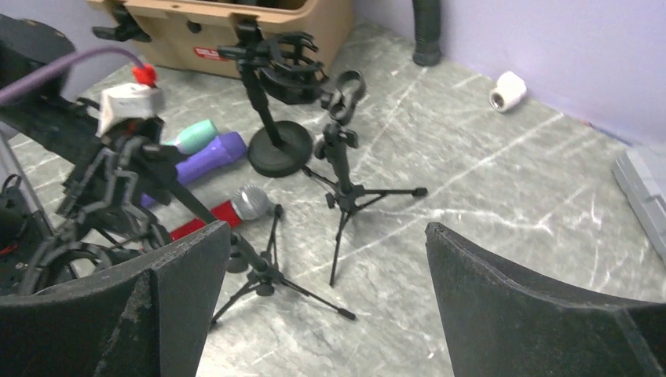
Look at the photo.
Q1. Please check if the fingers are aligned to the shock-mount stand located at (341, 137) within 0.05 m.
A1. no

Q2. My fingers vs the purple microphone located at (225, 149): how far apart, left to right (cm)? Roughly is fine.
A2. Close to 18 cm left.

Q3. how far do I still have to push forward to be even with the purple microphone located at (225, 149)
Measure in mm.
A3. About 314 mm.

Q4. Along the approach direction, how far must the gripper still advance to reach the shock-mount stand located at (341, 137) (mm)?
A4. It's 173 mm.

